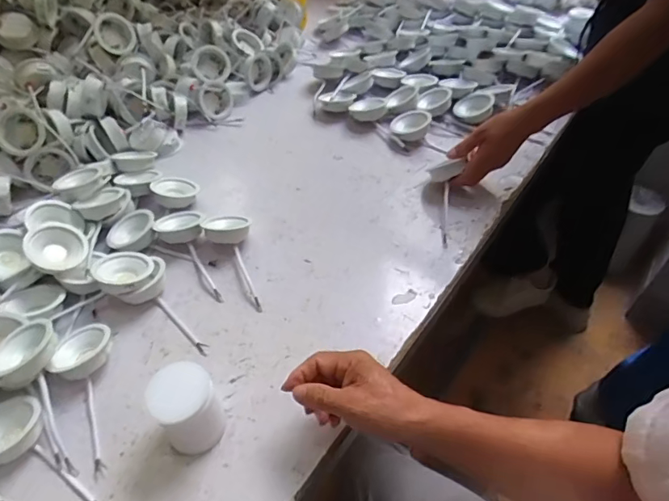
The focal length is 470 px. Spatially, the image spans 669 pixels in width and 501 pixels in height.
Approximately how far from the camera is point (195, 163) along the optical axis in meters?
0.775

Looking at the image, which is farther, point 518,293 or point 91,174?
point 518,293

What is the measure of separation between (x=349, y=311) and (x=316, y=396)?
0.574 feet

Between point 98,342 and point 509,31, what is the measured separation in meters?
1.017

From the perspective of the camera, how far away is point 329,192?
74.7 cm

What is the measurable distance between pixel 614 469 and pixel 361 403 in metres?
0.212

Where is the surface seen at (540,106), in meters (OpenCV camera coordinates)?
(0.284, -0.198, 0.644)

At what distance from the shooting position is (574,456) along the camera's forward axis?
0.403 meters

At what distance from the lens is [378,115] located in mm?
859

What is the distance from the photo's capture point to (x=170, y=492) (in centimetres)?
45.4

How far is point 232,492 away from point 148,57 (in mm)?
800

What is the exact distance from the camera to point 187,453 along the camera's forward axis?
47.8 cm

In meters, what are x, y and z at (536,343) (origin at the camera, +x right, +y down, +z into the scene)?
(0.595, 0.275, 1.405)

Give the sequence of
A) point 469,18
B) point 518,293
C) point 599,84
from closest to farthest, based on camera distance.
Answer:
point 599,84
point 469,18
point 518,293

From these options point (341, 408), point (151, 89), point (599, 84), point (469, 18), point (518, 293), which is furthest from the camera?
point (518, 293)

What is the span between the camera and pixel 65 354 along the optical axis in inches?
20.63

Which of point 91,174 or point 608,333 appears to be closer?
point 91,174

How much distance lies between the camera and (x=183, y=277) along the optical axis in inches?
24.79

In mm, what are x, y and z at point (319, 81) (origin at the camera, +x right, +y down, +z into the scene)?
(-31, -353, 967)

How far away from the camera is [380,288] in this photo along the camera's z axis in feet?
1.995

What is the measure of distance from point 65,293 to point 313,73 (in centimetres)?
64.3

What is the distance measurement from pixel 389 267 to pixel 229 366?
0.242 metres

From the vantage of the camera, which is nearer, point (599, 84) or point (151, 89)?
point (599, 84)
